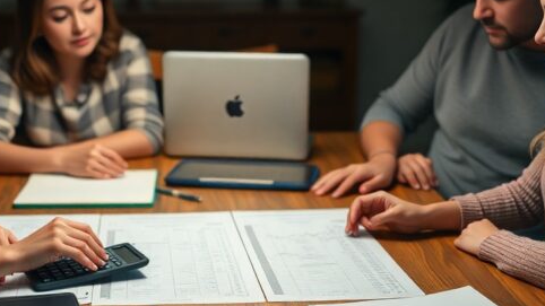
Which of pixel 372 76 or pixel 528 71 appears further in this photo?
pixel 372 76

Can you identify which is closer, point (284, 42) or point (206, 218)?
point (206, 218)

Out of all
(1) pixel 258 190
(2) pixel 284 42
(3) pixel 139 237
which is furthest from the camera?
(2) pixel 284 42

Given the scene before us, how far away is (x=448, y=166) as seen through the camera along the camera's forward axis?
2079mm

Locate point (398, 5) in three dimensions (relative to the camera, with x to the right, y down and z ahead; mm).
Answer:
(612, -720, 4450)

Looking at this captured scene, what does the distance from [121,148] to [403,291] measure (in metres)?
0.90

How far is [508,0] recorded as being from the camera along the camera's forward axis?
181 centimetres

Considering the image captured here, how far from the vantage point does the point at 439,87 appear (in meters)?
2.10

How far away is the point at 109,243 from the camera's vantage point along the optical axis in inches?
56.9

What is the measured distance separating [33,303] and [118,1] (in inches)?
128

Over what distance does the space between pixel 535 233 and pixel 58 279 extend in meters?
0.98

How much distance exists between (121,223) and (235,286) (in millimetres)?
350

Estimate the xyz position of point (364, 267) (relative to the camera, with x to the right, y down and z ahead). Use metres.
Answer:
(0.14, 0.17, 1.37)

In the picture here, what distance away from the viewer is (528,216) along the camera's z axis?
158 cm

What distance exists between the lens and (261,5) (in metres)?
4.16

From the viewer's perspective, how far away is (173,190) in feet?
5.84

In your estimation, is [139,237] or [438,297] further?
[139,237]

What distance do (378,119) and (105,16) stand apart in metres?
0.69

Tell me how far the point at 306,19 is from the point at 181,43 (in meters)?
0.56

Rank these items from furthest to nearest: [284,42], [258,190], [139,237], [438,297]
[284,42]
[258,190]
[139,237]
[438,297]

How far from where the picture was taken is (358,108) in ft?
14.7

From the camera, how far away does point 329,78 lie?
160 inches

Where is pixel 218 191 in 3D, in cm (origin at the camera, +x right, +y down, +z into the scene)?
(-10, 7, 178)
